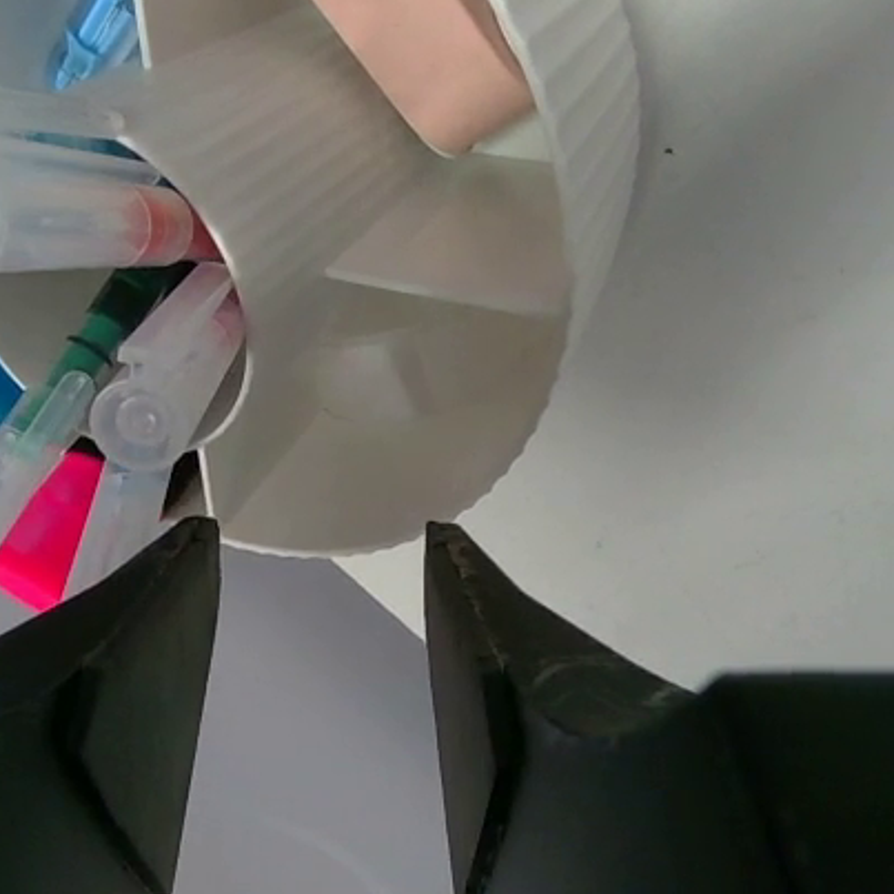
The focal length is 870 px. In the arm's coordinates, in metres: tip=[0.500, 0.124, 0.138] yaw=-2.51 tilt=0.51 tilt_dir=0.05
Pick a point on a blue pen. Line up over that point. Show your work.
Blue pen: pixel (103, 34)
Where the gripper would land: (521, 273)
Error right in the image ≈ -0.093 m
Error up in the image ≈ 0.062 m
Image right, in the arm's axes = (cos(yaw), sin(yaw)) = (cos(-2.51), sin(-2.51)) = (-0.807, -0.590)
Image up, in the arm's axes = (-sin(yaw), cos(yaw)) = (0.590, -0.807)
Move = error right · image right + error up · image up = -0.093 · (-0.807, -0.590) + 0.062 · (0.590, -0.807) = (0.112, 0.005) m
Goal = tip + move = (0.500, 0.124) + (0.112, 0.005) = (0.612, 0.129) m
Length of the move = √(0.112² + 0.005²) = 0.112 m
Lined up to begin with (within 0.02 m)? 0.112 ≥ 0.02, so no
